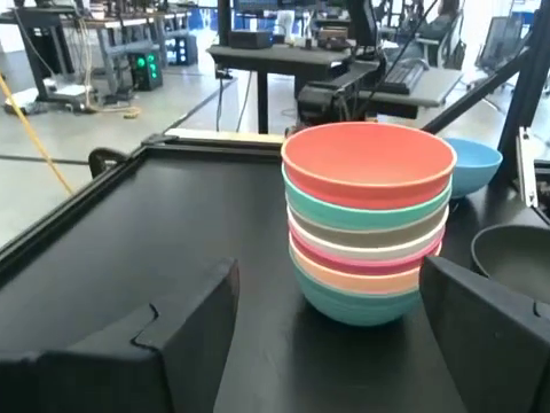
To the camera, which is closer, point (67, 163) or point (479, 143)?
point (479, 143)

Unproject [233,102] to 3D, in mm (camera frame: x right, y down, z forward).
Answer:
(-430, -1083, 3920)

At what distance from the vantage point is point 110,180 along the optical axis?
66.9 cm

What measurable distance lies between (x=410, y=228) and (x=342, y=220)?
0.055 metres

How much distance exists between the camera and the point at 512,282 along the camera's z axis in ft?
1.317

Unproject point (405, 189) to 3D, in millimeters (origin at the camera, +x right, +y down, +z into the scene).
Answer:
(94, -12, 263)

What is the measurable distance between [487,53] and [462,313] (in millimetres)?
5007

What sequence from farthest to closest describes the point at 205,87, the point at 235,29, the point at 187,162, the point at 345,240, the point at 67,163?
the point at 205,87 → the point at 67,163 → the point at 235,29 → the point at 187,162 → the point at 345,240

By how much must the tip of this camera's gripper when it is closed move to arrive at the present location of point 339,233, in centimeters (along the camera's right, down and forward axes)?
(3.5, 0.1, 18.6)

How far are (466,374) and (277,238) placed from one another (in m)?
0.445

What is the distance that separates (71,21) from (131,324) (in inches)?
193.28

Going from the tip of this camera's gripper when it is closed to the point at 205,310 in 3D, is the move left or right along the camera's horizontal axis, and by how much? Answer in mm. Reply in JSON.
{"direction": "left", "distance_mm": 31}

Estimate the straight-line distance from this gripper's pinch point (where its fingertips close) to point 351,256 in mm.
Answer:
201

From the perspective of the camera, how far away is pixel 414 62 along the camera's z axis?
1398 mm

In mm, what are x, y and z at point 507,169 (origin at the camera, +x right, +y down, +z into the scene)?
(446, -72, 682)

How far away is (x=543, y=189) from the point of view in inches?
27.93

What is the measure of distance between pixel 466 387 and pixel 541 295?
0.399m

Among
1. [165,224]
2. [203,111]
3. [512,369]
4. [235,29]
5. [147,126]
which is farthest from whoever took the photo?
[203,111]

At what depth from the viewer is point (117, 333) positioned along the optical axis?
6.5cm

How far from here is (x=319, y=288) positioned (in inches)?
13.42

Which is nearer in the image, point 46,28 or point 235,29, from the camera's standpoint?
point 235,29

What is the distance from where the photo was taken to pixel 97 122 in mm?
3862

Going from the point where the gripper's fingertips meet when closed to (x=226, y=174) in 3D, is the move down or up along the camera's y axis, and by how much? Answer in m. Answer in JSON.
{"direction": "up", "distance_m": 0.079}

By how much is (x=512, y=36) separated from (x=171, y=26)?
4.572m

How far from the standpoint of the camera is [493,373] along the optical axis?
0.234 ft

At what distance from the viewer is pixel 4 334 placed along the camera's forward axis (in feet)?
1.250
